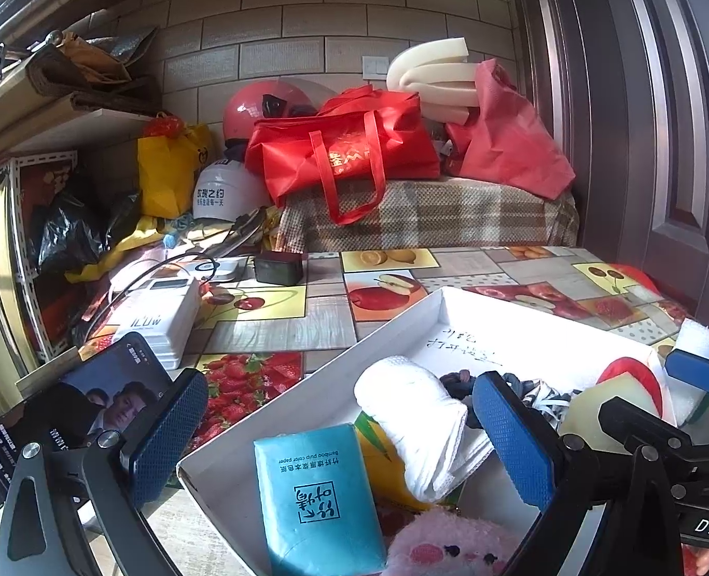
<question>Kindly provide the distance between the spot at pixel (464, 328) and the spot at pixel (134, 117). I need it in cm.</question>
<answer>Roughly 84.1cm.</answer>
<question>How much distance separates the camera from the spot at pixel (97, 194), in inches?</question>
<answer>26.9in, roughly.</answer>
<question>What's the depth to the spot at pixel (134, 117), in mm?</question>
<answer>Somewhere near 567mm.</answer>
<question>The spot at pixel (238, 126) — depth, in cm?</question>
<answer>Its depth is about 67.8cm.</answer>
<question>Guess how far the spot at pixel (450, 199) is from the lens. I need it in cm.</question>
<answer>That's 66.3cm.</answer>
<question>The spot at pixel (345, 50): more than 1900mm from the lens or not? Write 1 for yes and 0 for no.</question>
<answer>0</answer>
